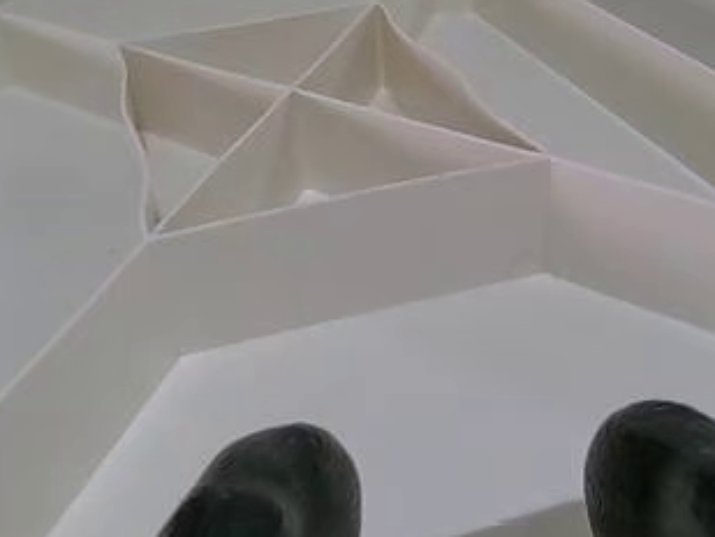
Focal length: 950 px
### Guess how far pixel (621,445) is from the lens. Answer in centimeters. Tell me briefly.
In this image, the depth of pixel (621,445) is roughly 9.4 cm.

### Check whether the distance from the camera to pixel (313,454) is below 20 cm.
yes

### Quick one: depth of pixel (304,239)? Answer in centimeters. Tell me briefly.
The z-distance from the camera to pixel (304,239) is 22.4 cm.

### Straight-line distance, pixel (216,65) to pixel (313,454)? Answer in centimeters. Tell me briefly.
The segment joining pixel (216,65) and pixel (313,454) has a length of 26.9 cm.

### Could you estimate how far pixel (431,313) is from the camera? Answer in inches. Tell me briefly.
The depth of pixel (431,313) is 9.3 in.

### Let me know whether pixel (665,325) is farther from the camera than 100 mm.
yes

